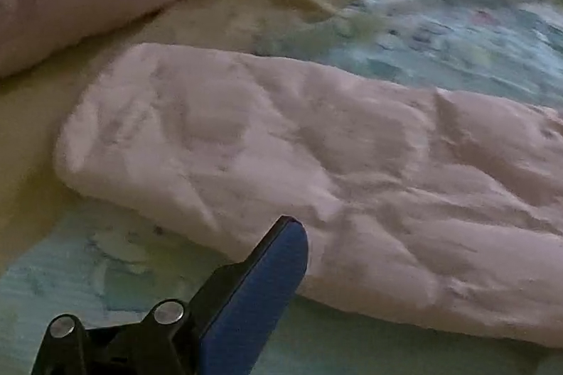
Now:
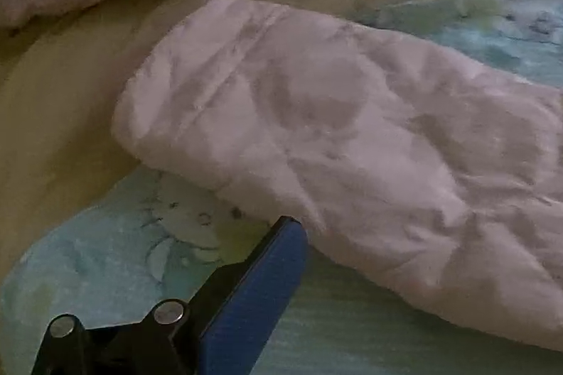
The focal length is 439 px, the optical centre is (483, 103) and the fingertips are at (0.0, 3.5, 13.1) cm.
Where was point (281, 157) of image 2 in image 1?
[183, 175]
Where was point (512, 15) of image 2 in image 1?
[395, 29]
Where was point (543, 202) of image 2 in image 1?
[411, 192]
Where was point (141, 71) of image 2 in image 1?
[73, 116]
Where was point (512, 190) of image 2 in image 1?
[382, 185]
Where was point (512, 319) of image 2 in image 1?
[385, 300]
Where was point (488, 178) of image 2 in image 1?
[360, 176]
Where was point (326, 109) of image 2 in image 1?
[219, 129]
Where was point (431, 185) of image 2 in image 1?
[308, 185]
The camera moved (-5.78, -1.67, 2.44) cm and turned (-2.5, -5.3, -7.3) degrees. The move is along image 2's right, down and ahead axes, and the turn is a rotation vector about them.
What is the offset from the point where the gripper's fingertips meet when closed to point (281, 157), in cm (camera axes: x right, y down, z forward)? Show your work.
In image 1: (183, 175)
Lens distortion: too large to triangulate
Depth by eye ≈ 20.9 cm
Right of the camera ≈ -10.4 cm
Down from the camera ≈ 2.8 cm
From the fingertips = (right, down, depth) − fingertips = (-10.4, 2.8, 20.9) − (0.0, 3.5, 13.1) = (-10.4, -0.7, 7.8) cm
Between the fingers? no
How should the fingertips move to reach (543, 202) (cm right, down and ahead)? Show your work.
In image 1: (411, 192)
Lens distortion: small
Without the rotation = (411, 192) rotated by (2.5, 5.3, 7.3) degrees = (443, 164)
Disparity in x = 443 − 543 = -100 px
Pixels from centre = 443 − 483 = -40 px
Depth = (focal length × move right − pixels from centre × move ahead) ÷ disparity = (439 × (-5.78) − (-40) × 2.44) ÷ (-100) = (-2537.42 − (-97.6)) ÷ (-100) = -2439.82 ÷ (-100) = 24.4 cm
Right of the camera = (x − centre x) × depth ÷ focal length = (543 − 483) × 24.4 ÷ 439 = 3.3 cm
Down from the camera = (y − centre y) × depth ÷ focal length = (202 − 103) × 24.4 ÷ 439 = 5.5 cm
From the fingertips = (right, down, depth) − fingertips = (3.3, 5.5, 24.4) − (0.0, 3.5, 13.1) = (3.3, 2.0, 11.3) cm
Between the fingers? no
